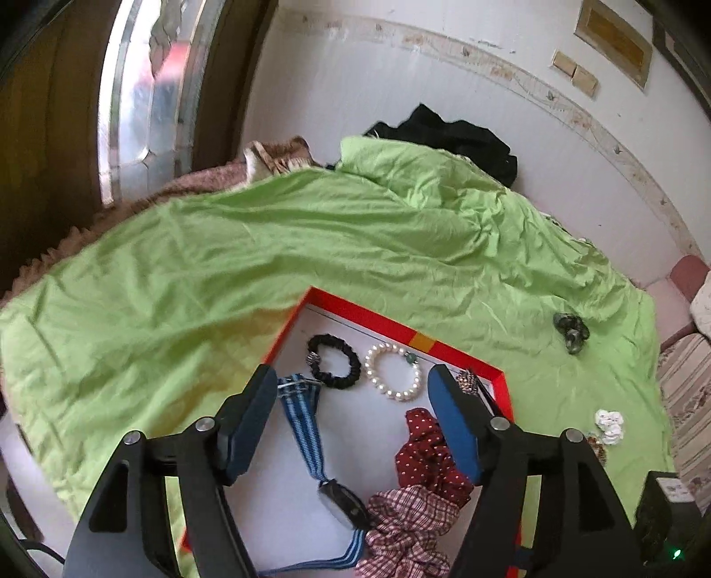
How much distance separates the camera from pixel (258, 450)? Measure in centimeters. 17.1 centimetres
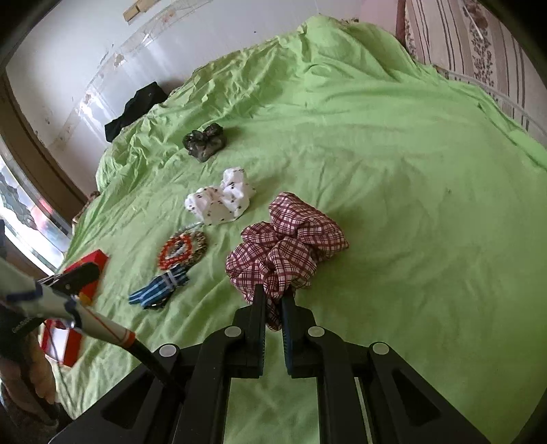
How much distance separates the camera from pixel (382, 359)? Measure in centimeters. 6.0 centimetres
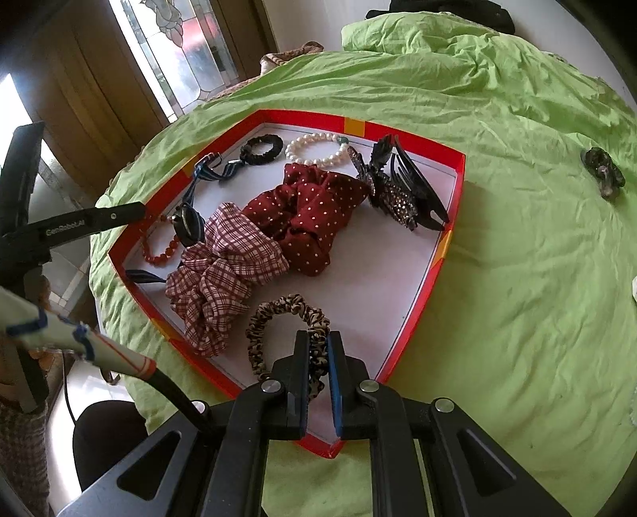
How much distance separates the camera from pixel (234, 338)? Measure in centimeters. 14.7 centimetres
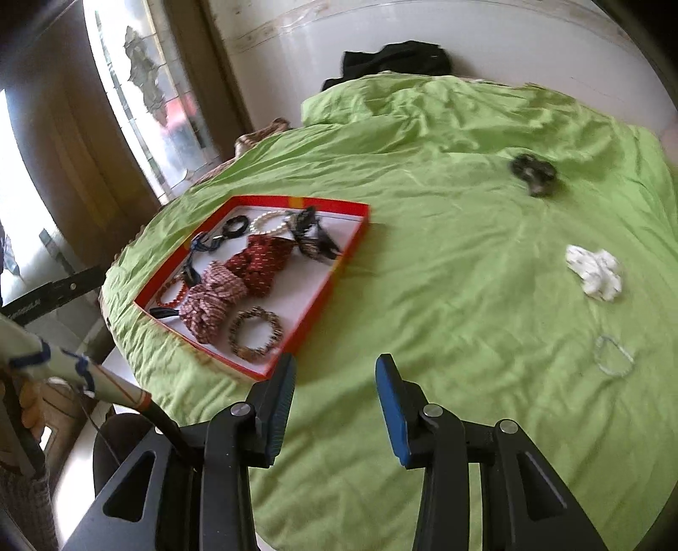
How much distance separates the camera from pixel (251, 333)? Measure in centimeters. 25.7 centimetres
